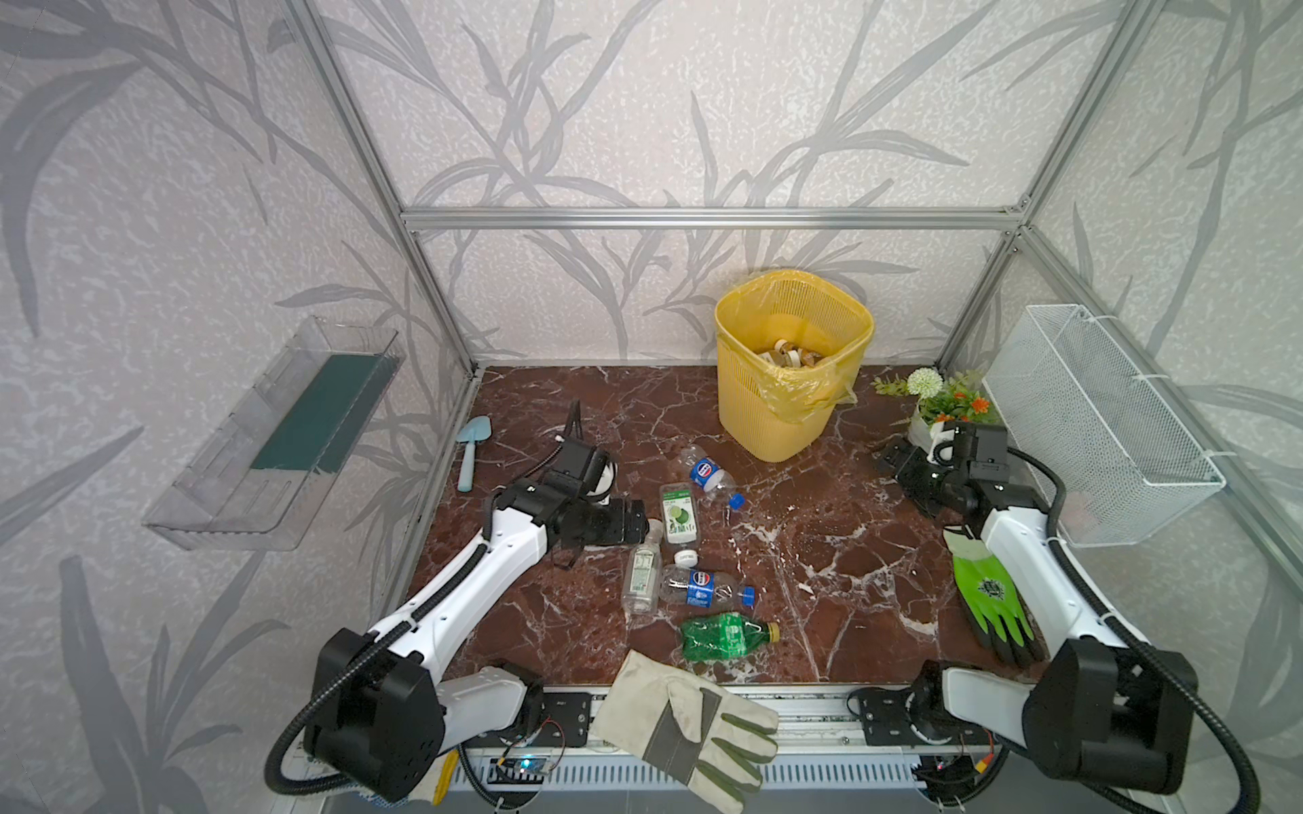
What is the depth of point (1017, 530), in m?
0.546
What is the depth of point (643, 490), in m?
1.019
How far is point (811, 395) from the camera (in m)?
0.803
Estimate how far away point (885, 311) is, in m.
1.181
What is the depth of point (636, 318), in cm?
118.9
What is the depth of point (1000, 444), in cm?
65.2
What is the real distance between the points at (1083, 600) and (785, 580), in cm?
49.0
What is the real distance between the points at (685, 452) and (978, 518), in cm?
55.0
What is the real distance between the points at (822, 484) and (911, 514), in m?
0.176
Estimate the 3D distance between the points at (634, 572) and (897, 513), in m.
0.528
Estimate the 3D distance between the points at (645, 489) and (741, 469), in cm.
20.5
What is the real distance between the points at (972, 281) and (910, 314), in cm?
14.1
